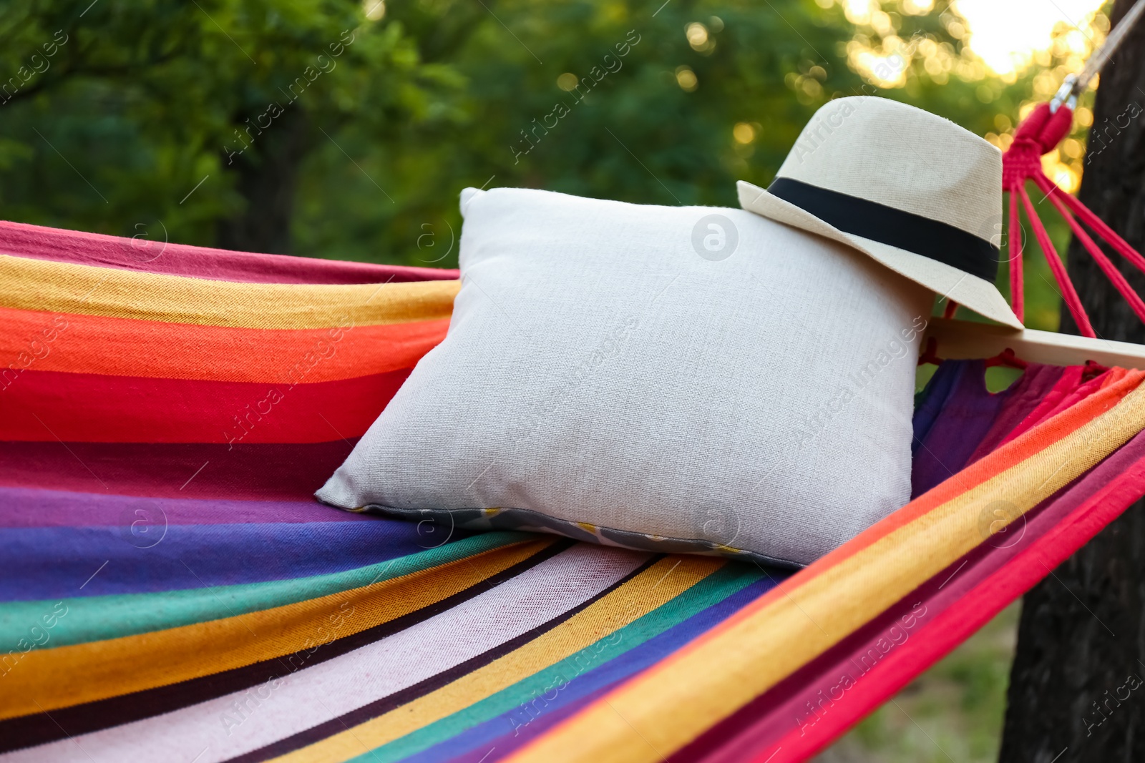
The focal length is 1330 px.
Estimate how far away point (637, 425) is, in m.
0.937
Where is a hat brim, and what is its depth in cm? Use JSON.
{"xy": [890, 257], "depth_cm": 102.4}
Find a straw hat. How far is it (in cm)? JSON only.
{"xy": [898, 194], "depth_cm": 105.4}
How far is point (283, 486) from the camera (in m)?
1.036
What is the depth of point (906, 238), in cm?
104.4
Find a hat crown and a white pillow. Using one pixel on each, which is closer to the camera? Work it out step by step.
Hat crown: pixel (900, 162), depth: about 106.2 cm
White pillow: pixel (652, 385), depth: about 94.5 cm
Comparison: 94.5 < 106.2
Closer to the camera: white pillow
